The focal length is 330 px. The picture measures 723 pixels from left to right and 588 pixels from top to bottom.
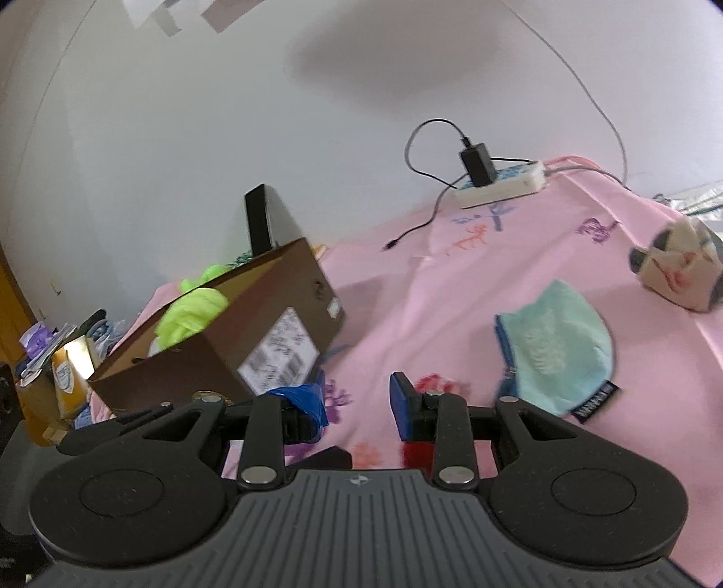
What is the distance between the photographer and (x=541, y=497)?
0.151 ft

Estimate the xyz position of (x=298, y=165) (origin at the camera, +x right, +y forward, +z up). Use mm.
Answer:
(-139, 707, 288)

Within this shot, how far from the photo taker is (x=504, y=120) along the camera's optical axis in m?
0.55

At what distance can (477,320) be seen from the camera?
0.910ft

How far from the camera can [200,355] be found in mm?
236

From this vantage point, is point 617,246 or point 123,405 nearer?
point 617,246

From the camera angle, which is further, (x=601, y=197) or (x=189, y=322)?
(x=601, y=197)

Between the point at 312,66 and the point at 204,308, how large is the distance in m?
0.56

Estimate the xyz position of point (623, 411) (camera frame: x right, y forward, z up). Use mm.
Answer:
(142, 133, -63)

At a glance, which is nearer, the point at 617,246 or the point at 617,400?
the point at 617,400

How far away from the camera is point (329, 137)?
2.162 ft

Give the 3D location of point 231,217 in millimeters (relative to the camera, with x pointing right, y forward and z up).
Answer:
(-334, 815, 199)

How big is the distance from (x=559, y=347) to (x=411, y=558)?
0.19 metres

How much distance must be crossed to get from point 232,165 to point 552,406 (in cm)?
81.3

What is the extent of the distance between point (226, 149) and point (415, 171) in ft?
1.50

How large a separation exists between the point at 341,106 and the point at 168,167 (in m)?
0.53

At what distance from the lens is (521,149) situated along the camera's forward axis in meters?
0.57

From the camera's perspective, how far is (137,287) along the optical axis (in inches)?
41.65

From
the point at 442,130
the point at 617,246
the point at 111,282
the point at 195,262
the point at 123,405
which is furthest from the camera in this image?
the point at 111,282

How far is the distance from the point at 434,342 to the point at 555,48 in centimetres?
62.7

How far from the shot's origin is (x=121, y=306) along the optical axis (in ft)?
3.78

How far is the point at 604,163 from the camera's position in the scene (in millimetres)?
520

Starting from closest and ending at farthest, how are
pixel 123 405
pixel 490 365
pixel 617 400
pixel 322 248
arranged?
pixel 617 400
pixel 490 365
pixel 123 405
pixel 322 248
